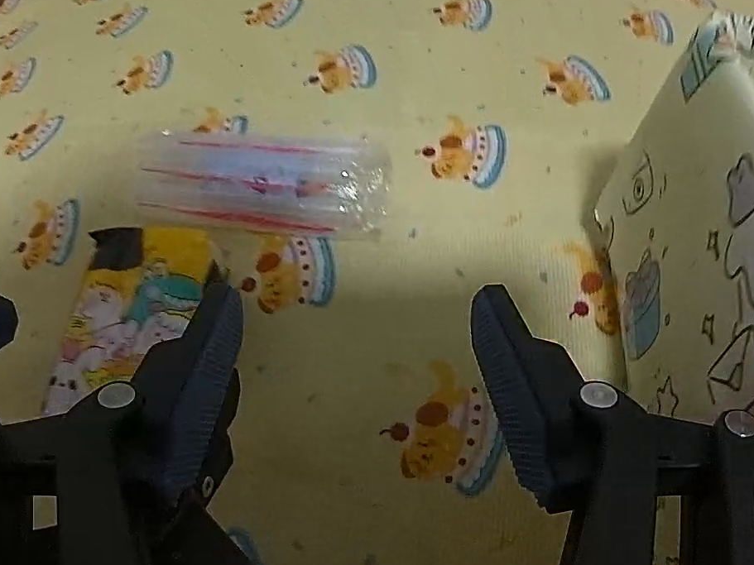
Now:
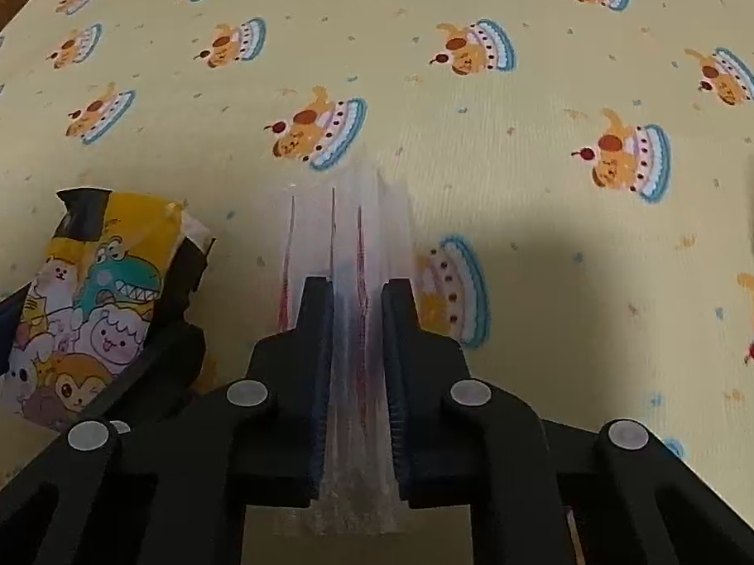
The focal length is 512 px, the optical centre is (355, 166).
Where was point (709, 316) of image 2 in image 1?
[534, 279]
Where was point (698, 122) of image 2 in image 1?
[539, 120]
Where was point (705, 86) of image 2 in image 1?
[550, 89]
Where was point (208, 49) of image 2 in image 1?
[125, 78]
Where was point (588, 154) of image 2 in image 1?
[429, 152]
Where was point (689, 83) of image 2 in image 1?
[534, 87]
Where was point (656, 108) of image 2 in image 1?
[498, 111]
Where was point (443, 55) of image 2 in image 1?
[315, 76]
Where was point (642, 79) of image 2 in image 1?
[489, 87]
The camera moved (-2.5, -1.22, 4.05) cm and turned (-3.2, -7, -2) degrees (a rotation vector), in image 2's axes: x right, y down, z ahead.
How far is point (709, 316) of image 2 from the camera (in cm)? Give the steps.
Match in image 1: (534, 279)
Lens distortion: too large to triangulate
Depth by eye: about 12.2 cm
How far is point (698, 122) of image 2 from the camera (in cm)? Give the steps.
Match in image 1: (539, 120)
Lens distortion: too large to triangulate
Depth by eye: about 16.7 cm
